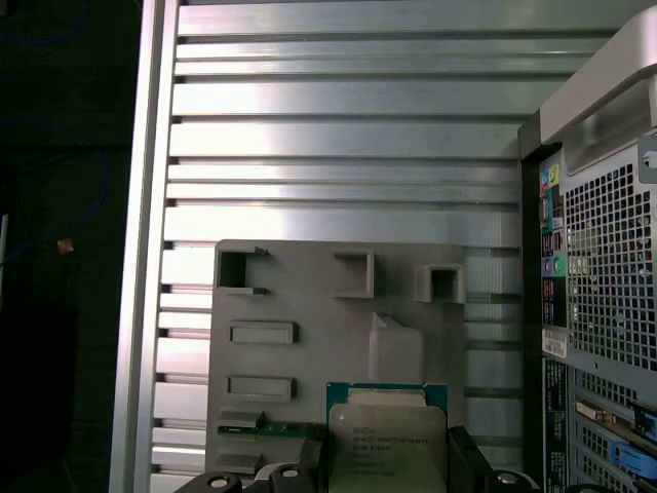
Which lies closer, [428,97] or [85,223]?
[428,97]

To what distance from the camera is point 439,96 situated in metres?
0.36

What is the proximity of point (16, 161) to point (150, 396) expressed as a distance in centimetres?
125.7

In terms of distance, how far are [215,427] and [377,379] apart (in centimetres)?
20.5

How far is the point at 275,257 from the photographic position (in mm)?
354

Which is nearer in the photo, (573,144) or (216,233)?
(573,144)

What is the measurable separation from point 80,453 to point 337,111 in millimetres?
1292

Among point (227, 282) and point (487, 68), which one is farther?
point (487, 68)

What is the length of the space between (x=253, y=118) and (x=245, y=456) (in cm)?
29.6

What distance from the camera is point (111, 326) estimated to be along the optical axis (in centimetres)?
118.8

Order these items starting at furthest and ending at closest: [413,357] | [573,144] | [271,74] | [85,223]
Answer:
[85,223]
[271,74]
[573,144]
[413,357]

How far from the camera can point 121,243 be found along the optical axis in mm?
1206

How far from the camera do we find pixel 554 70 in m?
0.35

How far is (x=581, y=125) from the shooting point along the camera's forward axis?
11.15 inches

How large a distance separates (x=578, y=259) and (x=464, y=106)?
0.541 feet

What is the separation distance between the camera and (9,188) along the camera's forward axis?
118.4 centimetres

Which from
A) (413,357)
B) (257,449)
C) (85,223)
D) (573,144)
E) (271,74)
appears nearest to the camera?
(413,357)

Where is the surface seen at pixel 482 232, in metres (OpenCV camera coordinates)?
(0.132, -0.016, 0.347)

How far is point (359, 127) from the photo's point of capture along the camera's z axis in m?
0.36

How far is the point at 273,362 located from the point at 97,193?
1.13 metres

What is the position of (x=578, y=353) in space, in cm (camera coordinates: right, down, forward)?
(16.6, 6.8, 26.8)

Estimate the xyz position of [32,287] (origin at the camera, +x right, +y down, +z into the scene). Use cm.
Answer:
(-89.6, 10.8, 121.5)

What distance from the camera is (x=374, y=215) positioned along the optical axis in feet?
1.17
